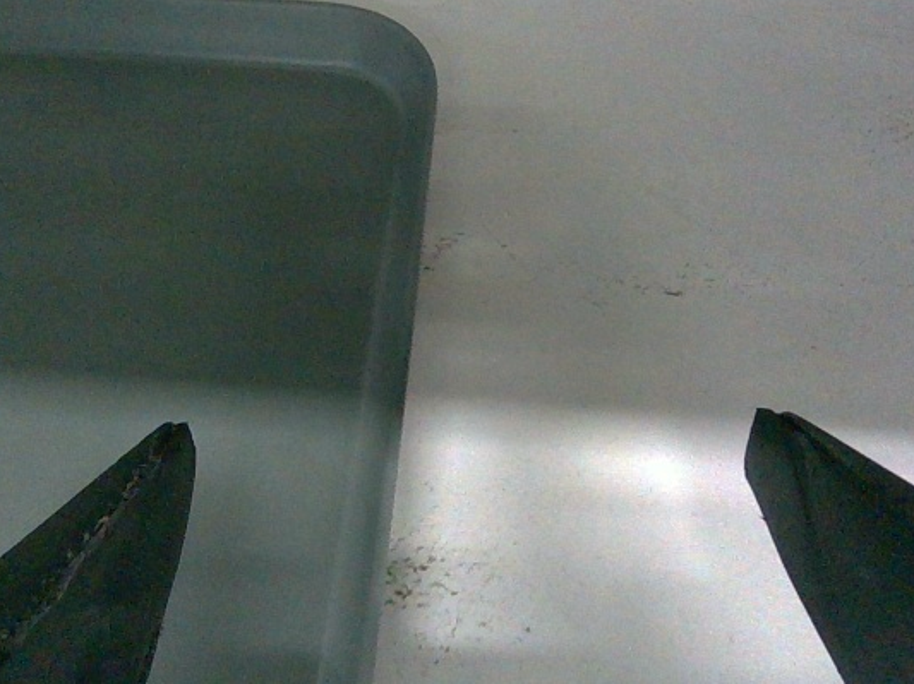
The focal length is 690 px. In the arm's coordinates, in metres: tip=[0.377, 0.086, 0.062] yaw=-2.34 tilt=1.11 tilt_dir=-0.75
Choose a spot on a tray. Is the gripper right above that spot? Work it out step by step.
Tray: pixel (103, 204)
Where the gripper would land: (461, 514)
Error right in the picture ≈ -0.091 m
Error up in the picture ≈ 0.077 m
Picture right, in the arm's axes = (cos(yaw), sin(yaw)) = (cos(-2.34), sin(-2.34)) = (-0.696, -0.718)
Picture up, in the arm's axes = (-sin(yaw), cos(yaw)) = (0.718, -0.696)
Move = error right × picture right + error up × picture up = -0.091 × (-0.696, -0.718) + 0.077 × (0.718, -0.696) = (0.119, 0.012) m
New position = tip + move = (0.377, 0.086) + (0.119, 0.012) = (0.496, 0.098) m
Length of the move = √(0.119² + 0.012²) = 0.120 m
Lined up (within 0.02 m)? 0.120 ≥ 0.02, so no
